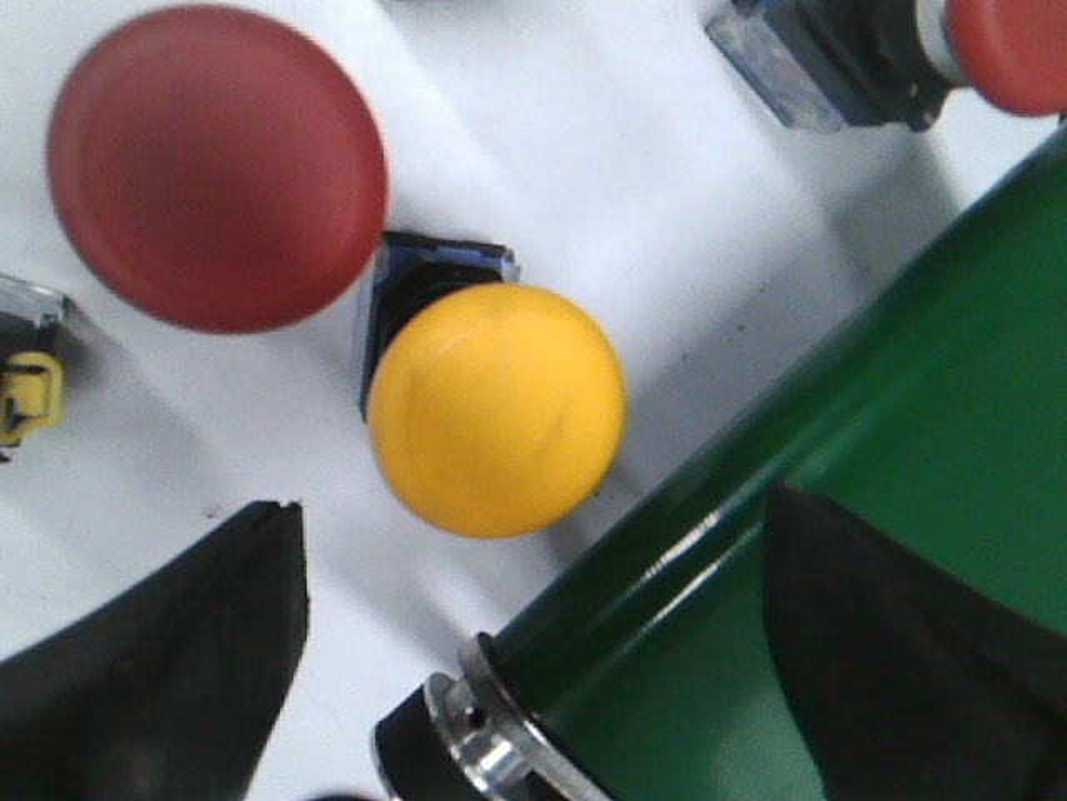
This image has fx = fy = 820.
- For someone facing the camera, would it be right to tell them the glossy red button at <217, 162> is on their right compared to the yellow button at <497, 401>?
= yes
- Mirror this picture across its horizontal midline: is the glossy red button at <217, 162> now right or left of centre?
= left
